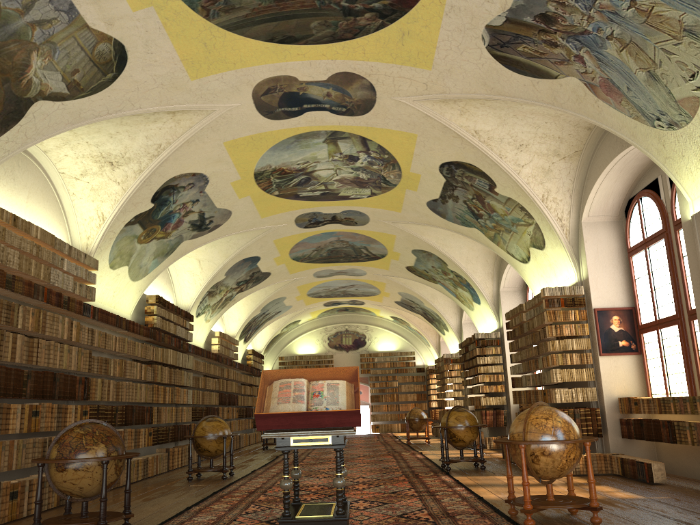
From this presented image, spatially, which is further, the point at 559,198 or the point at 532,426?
the point at 559,198

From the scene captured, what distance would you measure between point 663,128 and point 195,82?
7.62 m

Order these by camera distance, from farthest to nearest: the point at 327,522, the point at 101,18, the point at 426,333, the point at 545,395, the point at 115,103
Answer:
1. the point at 426,333
2. the point at 545,395
3. the point at 115,103
4. the point at 101,18
5. the point at 327,522

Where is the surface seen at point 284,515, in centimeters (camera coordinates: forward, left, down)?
(713, 78, 284)

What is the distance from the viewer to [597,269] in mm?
12992

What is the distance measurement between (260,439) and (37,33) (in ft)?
85.0

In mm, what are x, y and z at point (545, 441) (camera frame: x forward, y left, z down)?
(7122, -2301, 1966)

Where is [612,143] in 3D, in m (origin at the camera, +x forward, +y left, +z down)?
(11.53, -4.99, -2.50)

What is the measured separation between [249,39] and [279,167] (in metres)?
5.32

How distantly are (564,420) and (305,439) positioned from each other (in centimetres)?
318

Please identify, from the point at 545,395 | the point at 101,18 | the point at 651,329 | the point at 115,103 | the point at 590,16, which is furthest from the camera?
the point at 545,395

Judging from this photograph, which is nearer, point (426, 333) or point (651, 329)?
point (651, 329)

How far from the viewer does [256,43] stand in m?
10.1

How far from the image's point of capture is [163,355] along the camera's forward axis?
17.4 meters

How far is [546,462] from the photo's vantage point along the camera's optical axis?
7.29m

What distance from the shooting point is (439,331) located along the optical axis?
32.0 metres

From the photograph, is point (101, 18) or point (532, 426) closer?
point (532, 426)

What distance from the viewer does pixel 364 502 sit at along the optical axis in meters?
9.33

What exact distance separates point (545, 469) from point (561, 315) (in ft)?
19.8

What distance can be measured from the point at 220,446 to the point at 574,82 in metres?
10.5

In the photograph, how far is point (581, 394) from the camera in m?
12.4

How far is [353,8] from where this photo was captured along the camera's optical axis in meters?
9.33

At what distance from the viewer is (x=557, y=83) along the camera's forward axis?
955 cm
